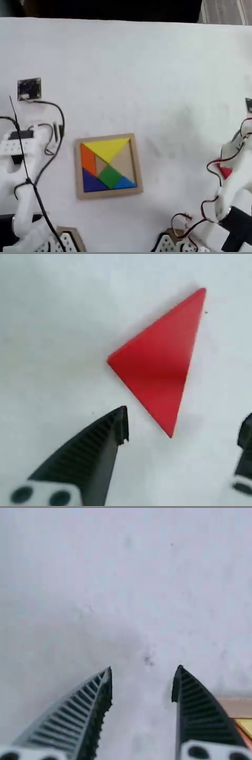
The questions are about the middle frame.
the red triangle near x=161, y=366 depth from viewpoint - 142 mm
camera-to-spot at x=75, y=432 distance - 171 mm
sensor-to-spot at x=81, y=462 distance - 91 mm
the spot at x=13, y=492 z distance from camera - 74 mm
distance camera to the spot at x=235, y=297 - 129 mm
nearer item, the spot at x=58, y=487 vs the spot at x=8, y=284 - The spot at x=58, y=487
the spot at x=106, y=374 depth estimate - 152 mm
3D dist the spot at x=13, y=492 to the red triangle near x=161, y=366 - 97 mm
